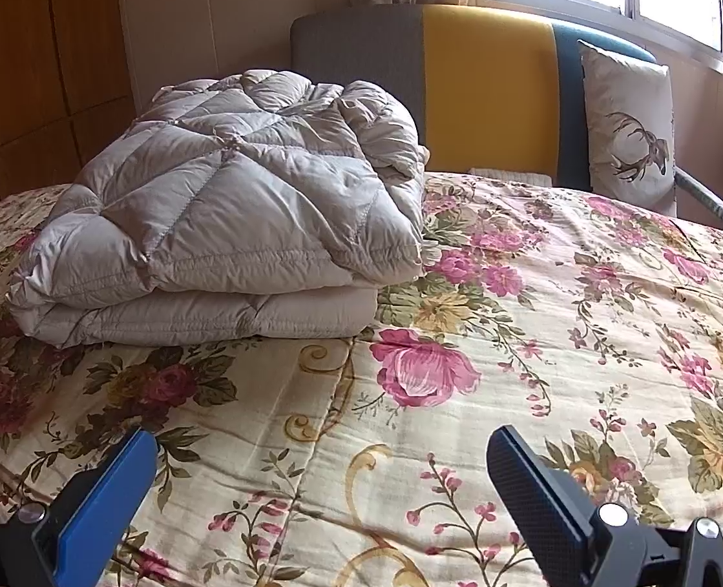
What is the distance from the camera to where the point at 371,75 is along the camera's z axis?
3.215ft

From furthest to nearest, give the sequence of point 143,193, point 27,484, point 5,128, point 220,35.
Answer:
1. point 220,35
2. point 5,128
3. point 143,193
4. point 27,484

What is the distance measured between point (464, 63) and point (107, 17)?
134.7 centimetres

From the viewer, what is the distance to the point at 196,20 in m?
1.141

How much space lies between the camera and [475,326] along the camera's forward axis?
25.9cm

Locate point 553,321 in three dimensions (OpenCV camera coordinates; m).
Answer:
(0.140, 0.018, 0.264)

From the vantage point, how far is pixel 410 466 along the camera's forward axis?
0.164 meters

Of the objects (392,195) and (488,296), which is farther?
(488,296)

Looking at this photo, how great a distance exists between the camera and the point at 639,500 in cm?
14.1

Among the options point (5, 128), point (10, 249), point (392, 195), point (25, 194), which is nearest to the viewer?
point (392, 195)

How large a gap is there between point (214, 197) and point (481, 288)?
203mm

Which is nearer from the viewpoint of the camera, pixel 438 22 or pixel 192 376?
pixel 192 376

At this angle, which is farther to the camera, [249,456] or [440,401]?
[440,401]

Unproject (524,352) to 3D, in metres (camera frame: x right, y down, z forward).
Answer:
(0.105, 0.036, 0.237)

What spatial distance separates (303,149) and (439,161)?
0.874 meters

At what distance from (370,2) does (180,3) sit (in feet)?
2.419

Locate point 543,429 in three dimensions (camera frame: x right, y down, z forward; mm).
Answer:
(98, 69, 185)

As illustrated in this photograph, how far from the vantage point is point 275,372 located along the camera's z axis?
215 mm

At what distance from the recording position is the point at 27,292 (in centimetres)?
17.0

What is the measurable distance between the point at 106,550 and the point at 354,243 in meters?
0.172

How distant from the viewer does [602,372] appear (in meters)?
0.219

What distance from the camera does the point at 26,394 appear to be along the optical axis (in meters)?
0.190

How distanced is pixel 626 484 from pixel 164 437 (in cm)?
23.7
